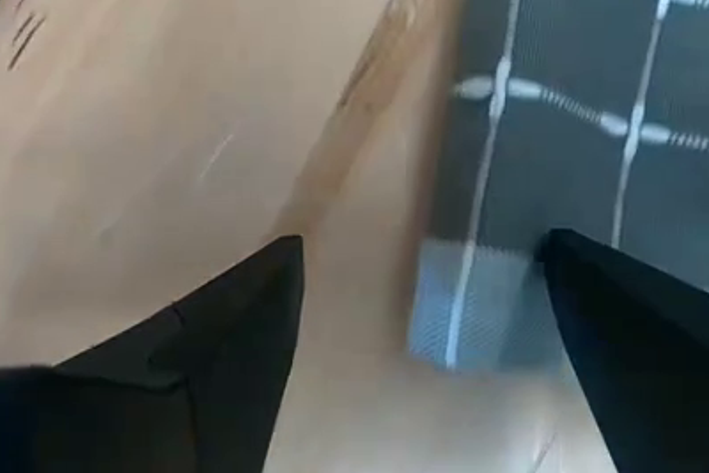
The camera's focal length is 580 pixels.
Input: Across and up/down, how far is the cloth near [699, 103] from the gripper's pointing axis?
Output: right: 5.6 centimeters, up: 2.6 centimeters
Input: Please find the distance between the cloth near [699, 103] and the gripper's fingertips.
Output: 6.4 centimeters
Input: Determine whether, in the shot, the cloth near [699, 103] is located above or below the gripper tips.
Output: above
